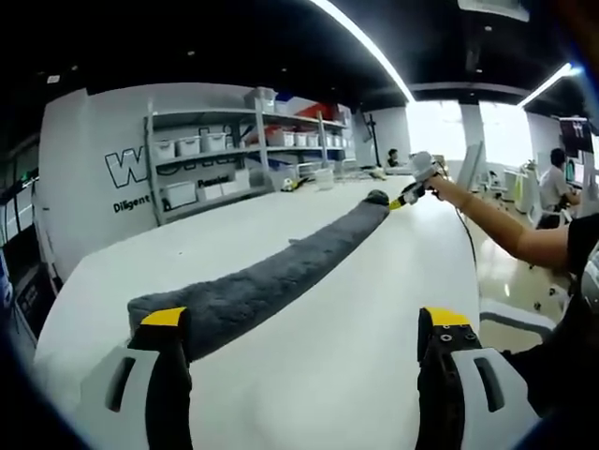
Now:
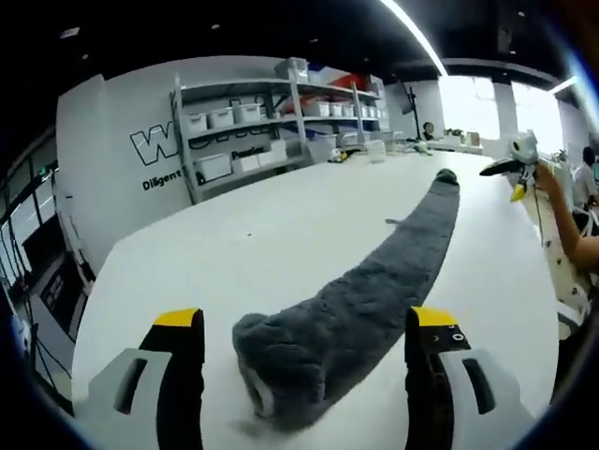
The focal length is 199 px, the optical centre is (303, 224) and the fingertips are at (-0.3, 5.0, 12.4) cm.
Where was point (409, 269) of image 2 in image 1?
[267, 278]
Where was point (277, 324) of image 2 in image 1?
[146, 299]
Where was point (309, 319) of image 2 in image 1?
[167, 300]
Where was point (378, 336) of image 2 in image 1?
[216, 324]
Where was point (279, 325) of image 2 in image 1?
[147, 299]
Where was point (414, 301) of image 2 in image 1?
[262, 303]
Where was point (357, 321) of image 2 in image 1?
[205, 310]
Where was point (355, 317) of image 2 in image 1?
[205, 307]
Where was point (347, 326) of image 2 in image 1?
[194, 311]
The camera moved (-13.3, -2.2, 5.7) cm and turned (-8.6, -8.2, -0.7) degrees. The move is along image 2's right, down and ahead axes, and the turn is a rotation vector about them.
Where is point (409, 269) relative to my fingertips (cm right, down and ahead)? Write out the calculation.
Match in image 1: (267, 278)
Lens distortion: too large to triangulate
Estimated depth ≈ 20.9 cm
Right of the camera ≈ 12.7 cm
Down from the camera ≈ 5.4 cm
Offset = (right, down, depth) - fingertips = (12.7, 5.4, 20.9) - (-0.3, 5.0, 12.4) = (13.0, 0.4, 8.5) cm
Between the fingers? no
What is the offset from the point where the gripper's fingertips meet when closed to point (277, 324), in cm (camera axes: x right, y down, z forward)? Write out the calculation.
Match in image 1: (146, 299)
Lens distortion: too large to triangulate
Estimated depth ≈ 14.2 cm
Right of the camera ≈ -2.0 cm
Down from the camera ≈ 7.9 cm
Offset = (right, down, depth) - fingertips = (-2.0, 7.9, 14.2) - (-0.3, 5.0, 12.4) = (-1.7, 2.9, 1.8) cm
Between the fingers? no
